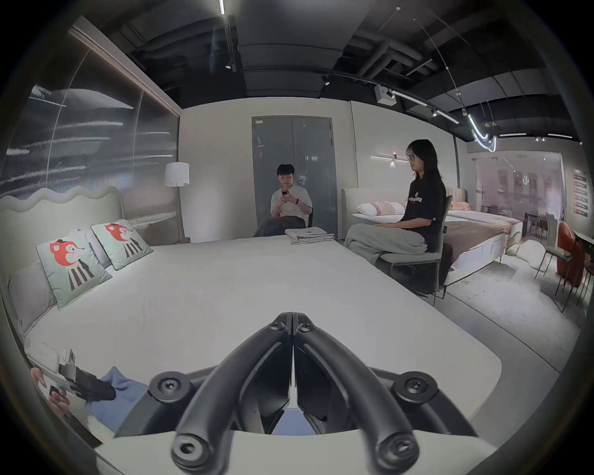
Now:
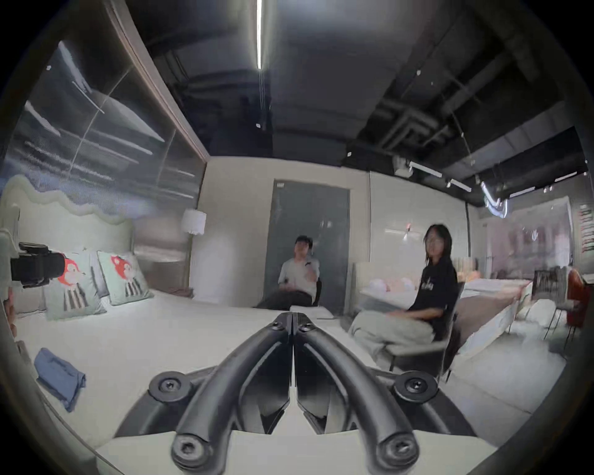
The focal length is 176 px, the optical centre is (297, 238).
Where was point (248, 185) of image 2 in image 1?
[225, 128]
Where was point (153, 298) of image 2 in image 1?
[153, 253]
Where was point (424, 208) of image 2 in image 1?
[410, 136]
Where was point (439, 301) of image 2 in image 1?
[428, 213]
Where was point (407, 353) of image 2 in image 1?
[402, 261]
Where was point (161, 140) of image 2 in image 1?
[130, 107]
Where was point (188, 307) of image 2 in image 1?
[188, 249]
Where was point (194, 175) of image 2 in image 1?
[169, 132]
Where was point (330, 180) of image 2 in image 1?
[310, 111]
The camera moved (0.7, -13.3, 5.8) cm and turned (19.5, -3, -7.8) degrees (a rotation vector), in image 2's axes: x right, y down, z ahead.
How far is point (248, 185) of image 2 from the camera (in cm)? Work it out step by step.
Same point in image 1: (225, 128)
Lens distortion: too large to triangulate
Depth: about 304.0 cm
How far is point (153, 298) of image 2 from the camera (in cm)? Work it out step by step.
Same point in image 1: (153, 253)
Lens distortion: too large to triangulate
Depth: about 102.5 cm
